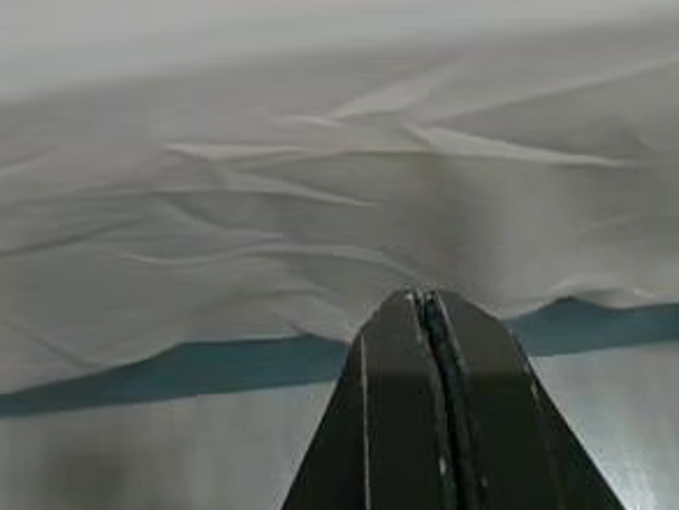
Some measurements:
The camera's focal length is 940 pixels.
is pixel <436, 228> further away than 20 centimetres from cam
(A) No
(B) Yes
B
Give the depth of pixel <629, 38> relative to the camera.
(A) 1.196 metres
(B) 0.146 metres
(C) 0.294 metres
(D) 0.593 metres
C
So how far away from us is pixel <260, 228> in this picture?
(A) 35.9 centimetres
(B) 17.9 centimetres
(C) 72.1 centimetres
A
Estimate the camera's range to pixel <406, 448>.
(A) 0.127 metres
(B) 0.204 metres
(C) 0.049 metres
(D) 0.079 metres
D
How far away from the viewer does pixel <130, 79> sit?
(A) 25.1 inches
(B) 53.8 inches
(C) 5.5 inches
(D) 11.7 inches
D
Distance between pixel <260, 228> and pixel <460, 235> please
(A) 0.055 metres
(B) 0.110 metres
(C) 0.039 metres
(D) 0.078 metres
D
